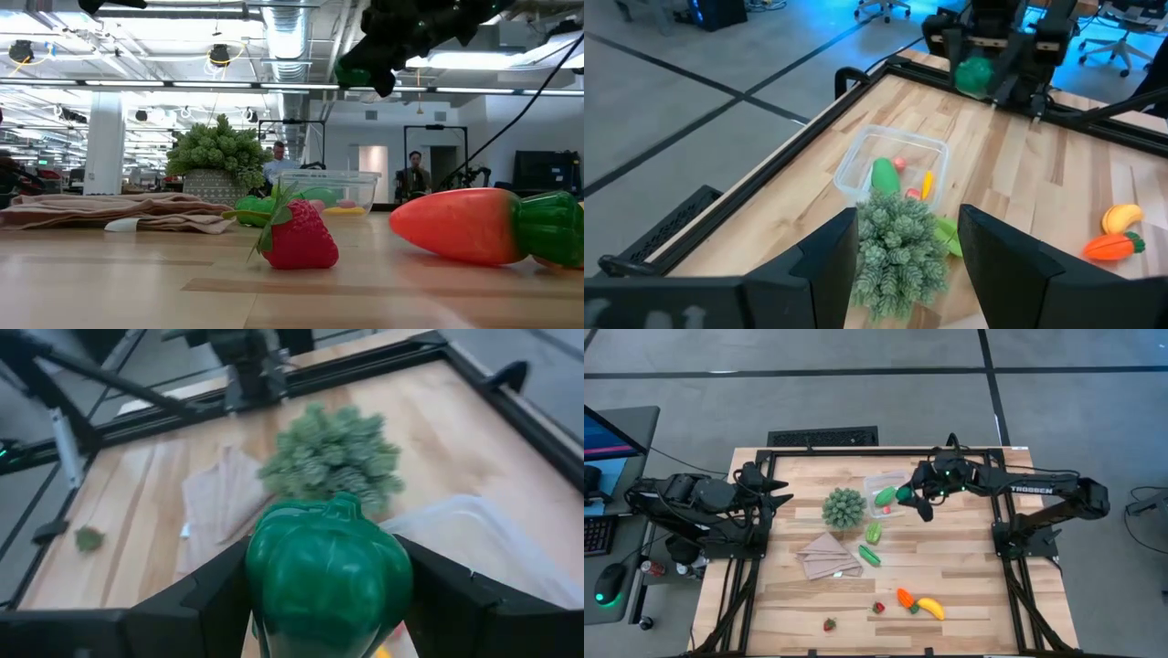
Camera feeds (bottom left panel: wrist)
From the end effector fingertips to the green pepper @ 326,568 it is 40 mm.
